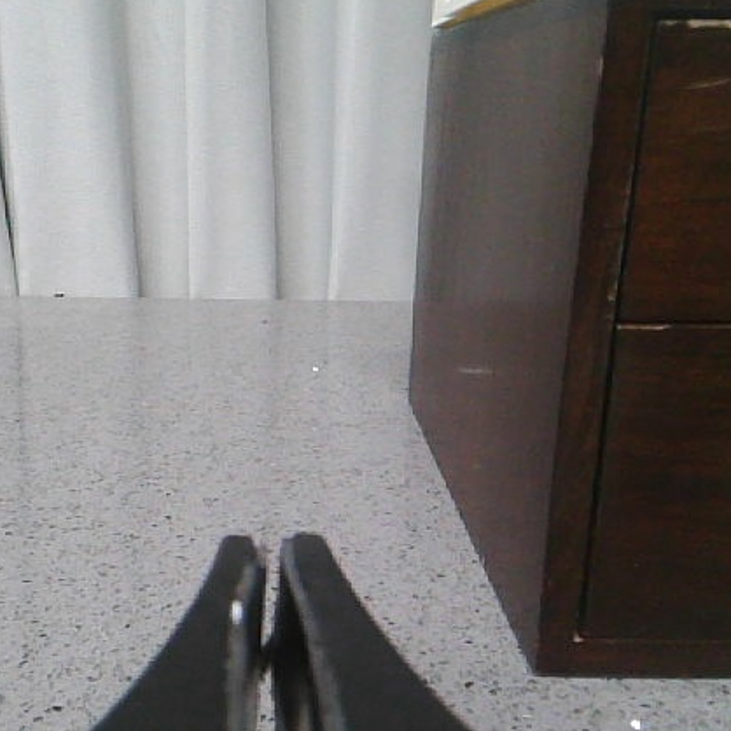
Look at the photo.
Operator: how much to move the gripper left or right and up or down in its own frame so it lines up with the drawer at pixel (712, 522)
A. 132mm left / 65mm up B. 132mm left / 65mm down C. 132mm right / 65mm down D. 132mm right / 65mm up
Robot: C.
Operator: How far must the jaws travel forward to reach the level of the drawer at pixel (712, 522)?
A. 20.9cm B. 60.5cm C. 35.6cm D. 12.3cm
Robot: D.
